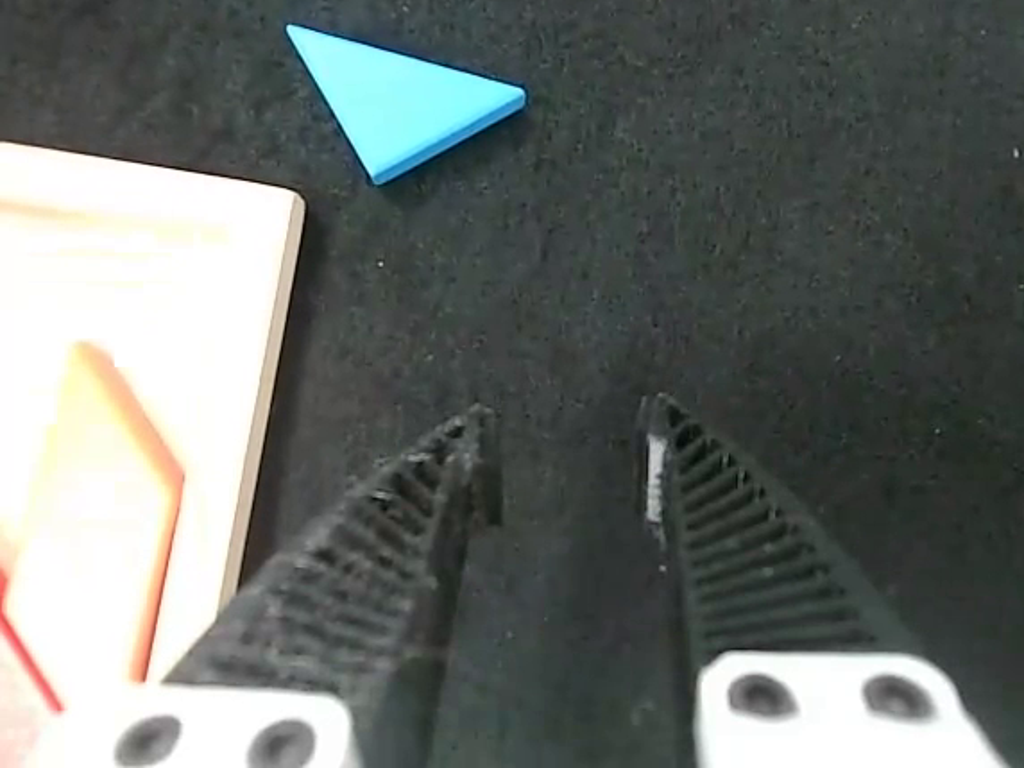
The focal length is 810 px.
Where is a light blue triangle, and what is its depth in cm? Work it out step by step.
Location: (403, 104)
Endpoints: (374, 183), (408, 57)
Apparent size = √((408 - 374)² + (183 - 57)²) = 131 px
True size ≈ 2.6 cm
Depth = focal length · true size / apparent size = 810 · 2.6 / 131 = 16.1 cm
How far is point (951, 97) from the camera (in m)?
0.173
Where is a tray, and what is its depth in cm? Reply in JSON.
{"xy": [271, 358], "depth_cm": 15.6}
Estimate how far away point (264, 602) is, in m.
0.090
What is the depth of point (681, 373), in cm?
16.2
